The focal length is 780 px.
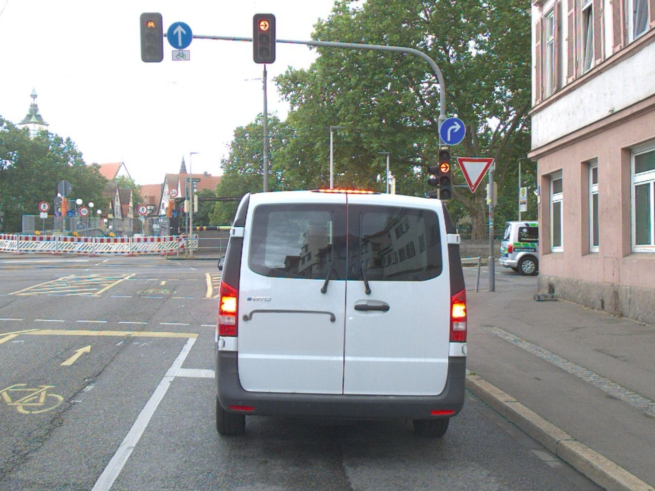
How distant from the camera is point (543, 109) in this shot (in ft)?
62.4

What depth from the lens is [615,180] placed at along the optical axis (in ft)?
47.8

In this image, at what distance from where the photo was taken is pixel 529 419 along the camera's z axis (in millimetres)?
6687

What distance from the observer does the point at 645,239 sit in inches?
558

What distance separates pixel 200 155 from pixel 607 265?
2805cm

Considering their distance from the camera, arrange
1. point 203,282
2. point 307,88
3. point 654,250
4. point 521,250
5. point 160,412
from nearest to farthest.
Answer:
point 160,412 → point 654,250 → point 203,282 → point 521,250 → point 307,88

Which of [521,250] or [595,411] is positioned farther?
[521,250]

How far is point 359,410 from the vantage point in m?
5.38

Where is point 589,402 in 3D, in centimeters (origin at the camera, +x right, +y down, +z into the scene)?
(242, 139, 729)

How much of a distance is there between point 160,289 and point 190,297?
2.02 meters

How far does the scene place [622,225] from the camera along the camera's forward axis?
14.3 m

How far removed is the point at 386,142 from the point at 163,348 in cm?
3236

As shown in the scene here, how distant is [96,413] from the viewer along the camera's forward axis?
268 inches

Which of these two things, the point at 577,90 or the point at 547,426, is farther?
the point at 577,90

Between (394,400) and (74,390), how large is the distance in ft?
12.5

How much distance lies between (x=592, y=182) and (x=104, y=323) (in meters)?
10.2

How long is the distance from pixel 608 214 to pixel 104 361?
393 inches

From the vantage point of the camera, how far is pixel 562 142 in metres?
17.3

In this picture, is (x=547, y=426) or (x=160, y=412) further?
(x=160, y=412)

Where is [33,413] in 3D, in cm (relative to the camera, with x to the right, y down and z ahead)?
(-256, 140, 671)

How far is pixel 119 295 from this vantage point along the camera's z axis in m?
18.0

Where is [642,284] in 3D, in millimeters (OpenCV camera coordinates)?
(5363, 631, 13442)

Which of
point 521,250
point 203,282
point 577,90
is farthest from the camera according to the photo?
point 521,250
